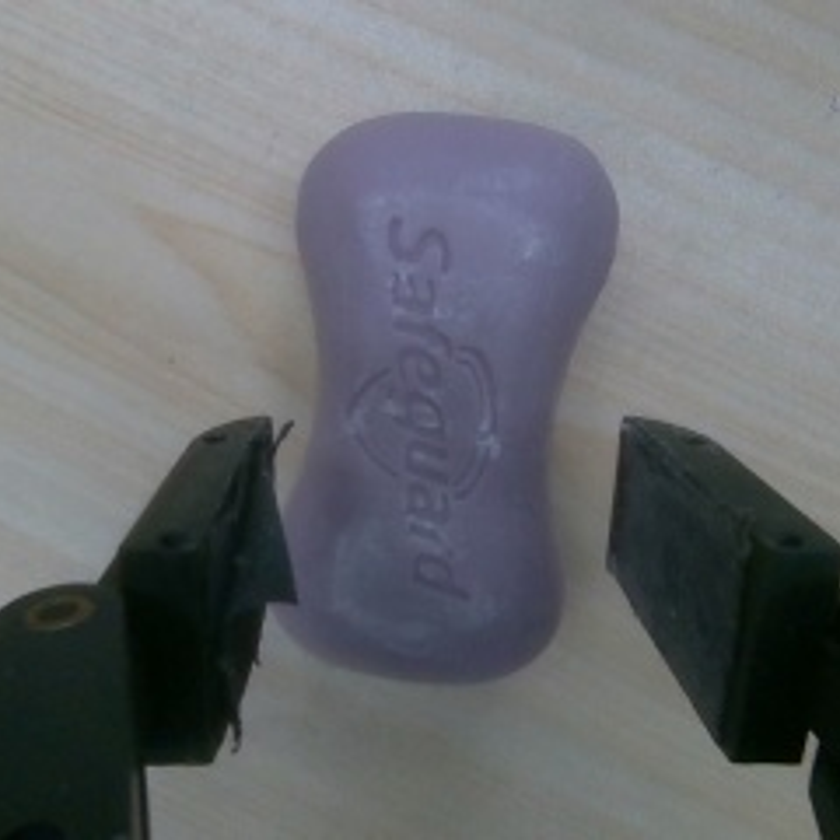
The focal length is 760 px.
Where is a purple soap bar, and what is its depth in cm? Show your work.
Position in the image: (456, 218)
Edges: (411, 678), (467, 117)
Size in pixels = √((467 − 411)² + (678 − 117)²) = 564 px
Actual size ≈ 9.1 cm
Depth = focal length × actual size ÷ size in pixels = 760 × 9.1 ÷ 564 = 12.3 cm
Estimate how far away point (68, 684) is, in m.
0.058
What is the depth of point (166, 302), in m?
0.153
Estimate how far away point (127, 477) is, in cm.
15.9
